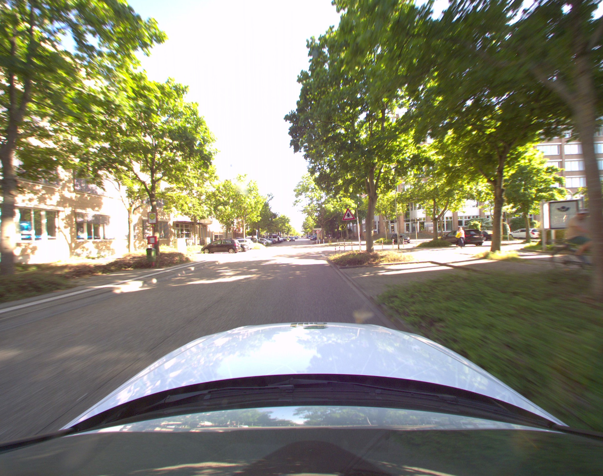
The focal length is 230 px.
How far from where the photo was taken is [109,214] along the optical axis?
21.3m

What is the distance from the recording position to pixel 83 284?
7.90 metres

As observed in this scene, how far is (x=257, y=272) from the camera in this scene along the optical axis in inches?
389

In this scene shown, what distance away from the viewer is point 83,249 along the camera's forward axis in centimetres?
1891

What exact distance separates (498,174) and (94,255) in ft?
93.0

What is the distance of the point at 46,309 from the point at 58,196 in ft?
59.4

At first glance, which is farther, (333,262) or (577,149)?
(333,262)

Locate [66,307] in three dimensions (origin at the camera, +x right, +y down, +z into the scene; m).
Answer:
(-6.02, 1.75, 5.68)

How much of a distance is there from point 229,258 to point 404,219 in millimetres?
46433

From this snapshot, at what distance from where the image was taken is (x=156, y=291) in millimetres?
7005

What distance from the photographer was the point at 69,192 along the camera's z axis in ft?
58.9

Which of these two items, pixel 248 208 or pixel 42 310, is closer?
pixel 42 310

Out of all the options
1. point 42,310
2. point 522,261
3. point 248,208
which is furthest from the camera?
point 248,208

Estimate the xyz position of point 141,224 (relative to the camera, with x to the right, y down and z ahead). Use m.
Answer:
(-18.75, -1.42, 25.75)

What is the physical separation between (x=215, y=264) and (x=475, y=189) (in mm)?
18885

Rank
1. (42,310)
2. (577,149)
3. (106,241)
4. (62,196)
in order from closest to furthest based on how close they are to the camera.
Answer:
(577,149) → (42,310) → (62,196) → (106,241)

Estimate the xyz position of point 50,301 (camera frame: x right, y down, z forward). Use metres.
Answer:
(-6.54, 1.64, 5.77)

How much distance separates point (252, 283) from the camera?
7.58 meters

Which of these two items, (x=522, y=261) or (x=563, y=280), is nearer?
(x=563, y=280)

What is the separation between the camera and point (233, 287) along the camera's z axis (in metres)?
6.85

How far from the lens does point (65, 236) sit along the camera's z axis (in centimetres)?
1752

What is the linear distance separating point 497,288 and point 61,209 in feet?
84.2

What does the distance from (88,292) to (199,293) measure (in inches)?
132
